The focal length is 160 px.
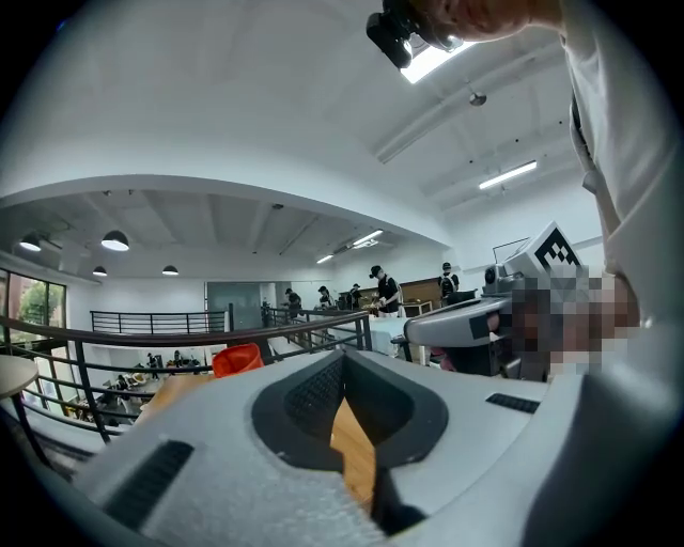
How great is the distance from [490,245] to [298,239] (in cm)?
607.7

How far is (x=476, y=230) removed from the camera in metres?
3.587

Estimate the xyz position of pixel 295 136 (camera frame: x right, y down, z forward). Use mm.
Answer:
(-563, -1663, 1614)

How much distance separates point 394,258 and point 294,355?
17.160 feet

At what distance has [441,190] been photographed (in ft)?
10.882

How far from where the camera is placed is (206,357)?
4.518 m

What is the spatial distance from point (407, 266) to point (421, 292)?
3.287 ft

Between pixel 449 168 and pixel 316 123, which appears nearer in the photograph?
pixel 316 123

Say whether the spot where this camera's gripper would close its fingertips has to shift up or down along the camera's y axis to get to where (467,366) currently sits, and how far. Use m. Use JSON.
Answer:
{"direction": "down", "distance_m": 0.050}

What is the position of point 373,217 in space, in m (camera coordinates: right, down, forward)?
(0.430, -0.716, 2.077)

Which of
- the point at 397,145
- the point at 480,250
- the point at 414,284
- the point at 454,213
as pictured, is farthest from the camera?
the point at 414,284

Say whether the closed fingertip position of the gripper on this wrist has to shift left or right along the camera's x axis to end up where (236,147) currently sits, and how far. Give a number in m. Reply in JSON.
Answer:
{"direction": "left", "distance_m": 1.015}

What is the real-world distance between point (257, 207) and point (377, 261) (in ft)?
14.999

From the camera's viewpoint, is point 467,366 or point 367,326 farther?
point 367,326

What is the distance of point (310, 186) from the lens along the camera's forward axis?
5.185ft

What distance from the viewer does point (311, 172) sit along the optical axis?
5.394 ft

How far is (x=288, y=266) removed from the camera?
23.082 feet

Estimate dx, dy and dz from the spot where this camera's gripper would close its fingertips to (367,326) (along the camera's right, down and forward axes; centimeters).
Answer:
(27.9, 56.4, 161.9)

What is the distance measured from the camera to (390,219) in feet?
7.645

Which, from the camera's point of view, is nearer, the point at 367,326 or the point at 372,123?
the point at 367,326

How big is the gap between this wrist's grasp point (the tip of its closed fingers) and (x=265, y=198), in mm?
1667

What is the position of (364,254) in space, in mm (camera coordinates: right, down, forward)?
(984, -671, 6643)

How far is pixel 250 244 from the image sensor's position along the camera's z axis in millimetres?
5888

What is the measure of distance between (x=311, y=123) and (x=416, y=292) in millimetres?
5287

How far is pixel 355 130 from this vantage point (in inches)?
83.70

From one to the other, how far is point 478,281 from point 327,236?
16.695ft

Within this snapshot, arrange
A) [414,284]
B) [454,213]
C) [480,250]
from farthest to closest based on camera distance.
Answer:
[414,284], [454,213], [480,250]
